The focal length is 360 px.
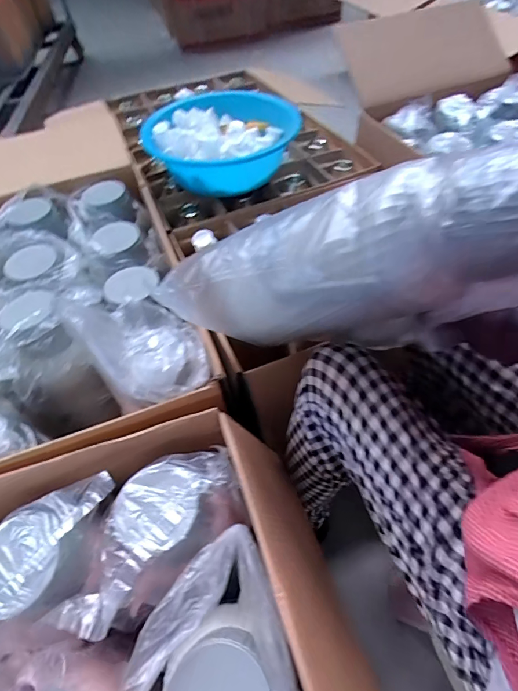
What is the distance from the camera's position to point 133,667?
0.321 m

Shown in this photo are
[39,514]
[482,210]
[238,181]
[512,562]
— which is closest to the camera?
[512,562]

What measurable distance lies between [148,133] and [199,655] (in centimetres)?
99.1

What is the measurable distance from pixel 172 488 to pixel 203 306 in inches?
8.80

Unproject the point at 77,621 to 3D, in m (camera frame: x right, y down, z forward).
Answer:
(-0.189, 0.287, 0.376)

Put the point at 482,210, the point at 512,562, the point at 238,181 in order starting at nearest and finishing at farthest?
the point at 512,562, the point at 482,210, the point at 238,181

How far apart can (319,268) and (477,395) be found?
0.298 meters

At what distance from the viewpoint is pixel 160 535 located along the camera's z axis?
1.312 feet

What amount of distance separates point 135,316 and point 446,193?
18.95 inches

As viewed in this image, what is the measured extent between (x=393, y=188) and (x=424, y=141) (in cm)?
74.2

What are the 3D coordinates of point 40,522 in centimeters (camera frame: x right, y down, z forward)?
(-24.7, 20.1, 40.9)

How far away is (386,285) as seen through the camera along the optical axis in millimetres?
334

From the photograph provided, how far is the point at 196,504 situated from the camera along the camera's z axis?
41.5cm

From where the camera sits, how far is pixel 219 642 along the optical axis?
13.65 inches

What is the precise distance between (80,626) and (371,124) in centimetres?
115.0

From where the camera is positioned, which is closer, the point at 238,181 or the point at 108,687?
the point at 108,687

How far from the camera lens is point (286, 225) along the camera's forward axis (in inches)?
14.93

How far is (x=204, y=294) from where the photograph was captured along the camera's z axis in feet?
1.426

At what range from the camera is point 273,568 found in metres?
0.373

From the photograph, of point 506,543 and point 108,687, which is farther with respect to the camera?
point 108,687

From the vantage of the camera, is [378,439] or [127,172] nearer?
[378,439]

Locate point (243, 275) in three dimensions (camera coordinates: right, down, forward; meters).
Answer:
(-0.017, -0.078, 0.399)

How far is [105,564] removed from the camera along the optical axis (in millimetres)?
388
